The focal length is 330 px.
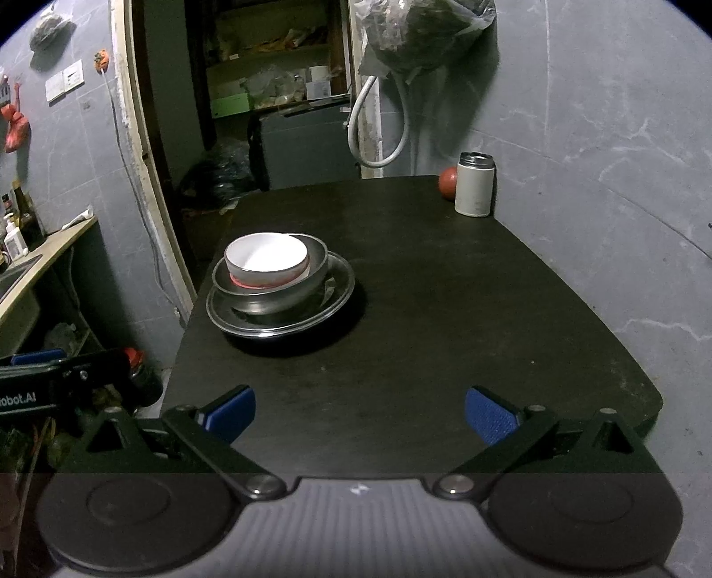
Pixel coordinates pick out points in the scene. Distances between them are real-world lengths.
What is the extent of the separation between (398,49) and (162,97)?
67.44 inches

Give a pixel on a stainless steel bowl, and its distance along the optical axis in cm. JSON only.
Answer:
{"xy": [285, 291], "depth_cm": 30.4}

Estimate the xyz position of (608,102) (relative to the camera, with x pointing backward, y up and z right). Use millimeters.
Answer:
(-231, 221, 267)

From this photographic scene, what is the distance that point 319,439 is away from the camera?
0.790 feet

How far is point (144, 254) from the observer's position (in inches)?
38.30

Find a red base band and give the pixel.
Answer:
[256, 286]

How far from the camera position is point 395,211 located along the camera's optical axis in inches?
22.69

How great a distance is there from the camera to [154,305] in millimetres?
1103

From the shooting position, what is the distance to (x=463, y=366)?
29.0cm

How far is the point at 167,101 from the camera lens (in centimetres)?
142.6

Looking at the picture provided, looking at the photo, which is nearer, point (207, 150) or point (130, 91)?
point (130, 91)

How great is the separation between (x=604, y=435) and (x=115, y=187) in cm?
121.8

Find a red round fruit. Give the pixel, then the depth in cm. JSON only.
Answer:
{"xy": [447, 183], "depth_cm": 58.2}

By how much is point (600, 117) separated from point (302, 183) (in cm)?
122.1

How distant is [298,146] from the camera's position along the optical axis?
1.203 m

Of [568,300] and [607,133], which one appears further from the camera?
[568,300]

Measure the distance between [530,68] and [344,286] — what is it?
0.407 m

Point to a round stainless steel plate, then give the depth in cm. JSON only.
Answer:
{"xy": [338, 293], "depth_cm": 34.0}

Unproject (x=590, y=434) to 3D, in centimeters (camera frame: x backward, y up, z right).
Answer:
(-6.3, -3.2, 5.7)

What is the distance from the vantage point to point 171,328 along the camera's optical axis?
3.890 ft
